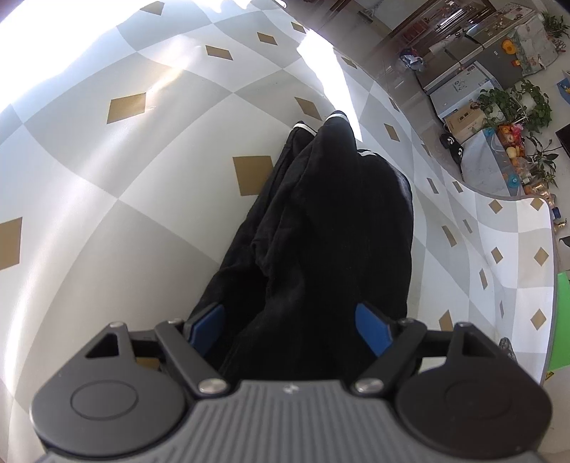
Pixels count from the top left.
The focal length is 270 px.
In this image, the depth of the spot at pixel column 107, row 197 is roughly seventeen centimetres.
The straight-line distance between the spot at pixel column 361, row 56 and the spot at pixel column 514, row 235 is one hundred ninety centimetres.
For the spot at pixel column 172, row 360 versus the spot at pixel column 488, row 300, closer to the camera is the spot at pixel column 172, row 360.
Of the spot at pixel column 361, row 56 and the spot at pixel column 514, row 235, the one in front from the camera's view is the spot at pixel column 514, row 235.
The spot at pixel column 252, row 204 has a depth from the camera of twenty-three centimetres.
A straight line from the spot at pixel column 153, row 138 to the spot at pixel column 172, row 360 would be twenty-one centimetres long.
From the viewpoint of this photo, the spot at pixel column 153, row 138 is twenty-one centimetres away.
